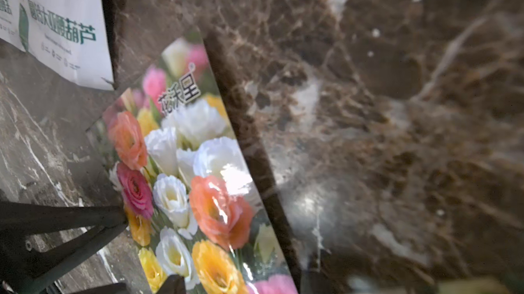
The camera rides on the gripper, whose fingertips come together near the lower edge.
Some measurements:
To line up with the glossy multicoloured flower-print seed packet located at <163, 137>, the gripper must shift left.
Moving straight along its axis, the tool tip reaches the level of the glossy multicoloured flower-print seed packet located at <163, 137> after 4 cm.
